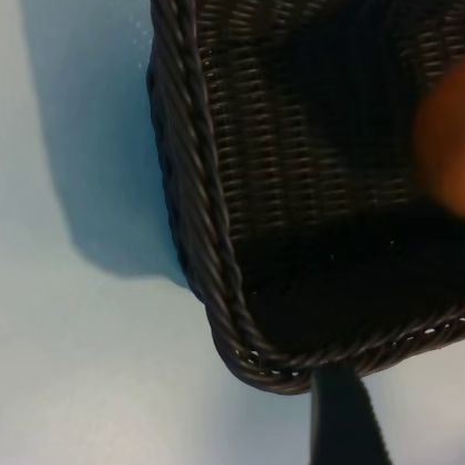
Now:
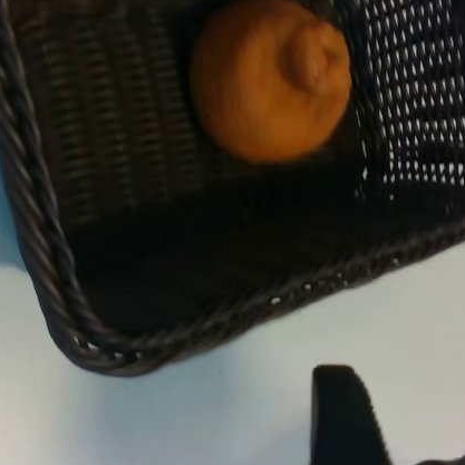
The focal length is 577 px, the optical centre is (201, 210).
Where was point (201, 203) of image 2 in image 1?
[347, 227]
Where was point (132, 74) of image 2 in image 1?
[288, 98]
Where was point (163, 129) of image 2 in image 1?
[314, 153]
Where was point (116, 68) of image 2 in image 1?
[273, 93]
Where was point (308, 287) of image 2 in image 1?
[463, 320]
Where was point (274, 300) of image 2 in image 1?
[429, 330]
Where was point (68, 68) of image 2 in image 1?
[230, 93]
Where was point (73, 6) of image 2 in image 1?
[238, 34]
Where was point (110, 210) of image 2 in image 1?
[261, 229]
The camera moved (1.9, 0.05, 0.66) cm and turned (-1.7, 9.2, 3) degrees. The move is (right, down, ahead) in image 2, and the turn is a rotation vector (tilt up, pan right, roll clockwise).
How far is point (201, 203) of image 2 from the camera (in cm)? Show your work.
Same point in image 1: (347, 227)
Lens distortion: small
With the camera's turn undone = (347, 227) rotated by (1.7, -9.2, -3) degrees = (252, 205)
Shift in x = 252 - 201 = 51 px
Pixels from centre = 252 - 201 = 51 px
Depth = (focal length · move right - pixels from centre · move ahead) / shift = (577 · 1.9 - 51 · 0.66) / 51 = (1096.3 - 33.66) / 51 = 1062.64 / 51 = 20.8 cm
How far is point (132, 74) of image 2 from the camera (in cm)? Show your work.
Same point in image 1: (288, 98)
Lens distortion: small
With the camera's turn undone = (288, 98) rotated by (1.7, -9.2, -3) degrees = (189, 79)
Shift in x = 189 - 132 = 57 px
Pixels from centre = 189 - 201 = -12 px
Depth = (focal length · move right - pixels from centre · move ahead) / shift = (577 · 1.9 - (-12) · 0.66) / 57 = (1096.3 - (-7.92)) / 57 = 1104.22 / 57 = 19.4 cm
